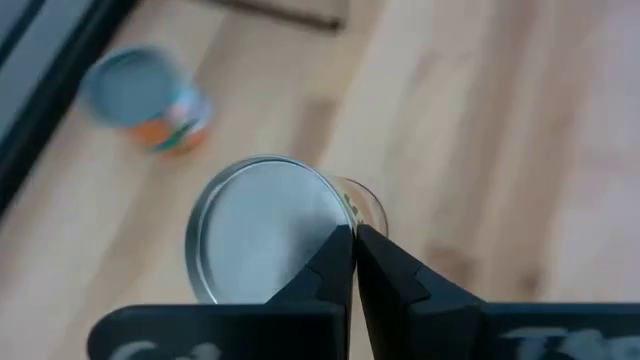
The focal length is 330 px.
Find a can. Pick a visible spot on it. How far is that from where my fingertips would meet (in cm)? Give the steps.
Where the fingertips would meet: pixel (353, 240), depth ≈ 11.0 cm
Can: pixel (138, 94), depth ≈ 23.7 cm
Forward = object depth - fingertip depth = 23.7 - 11.0 = 12.7 cm
Right of the fingertips ≈ -14.6 cm
Down from the fingertips ≈ -8.5 cm
Total distance = √(forward² + right² + down²) = √(12.7² + (-14.6)² + (-8.5)²) = 21.1 cm
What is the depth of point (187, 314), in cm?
3.5
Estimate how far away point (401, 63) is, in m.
0.282
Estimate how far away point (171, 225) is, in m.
0.256
